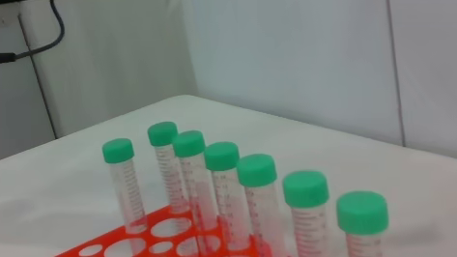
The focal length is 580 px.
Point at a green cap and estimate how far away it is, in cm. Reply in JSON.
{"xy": [361, 209], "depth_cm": 26.0}
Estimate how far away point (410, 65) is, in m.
0.567
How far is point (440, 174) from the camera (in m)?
0.530
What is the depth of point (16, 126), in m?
2.099
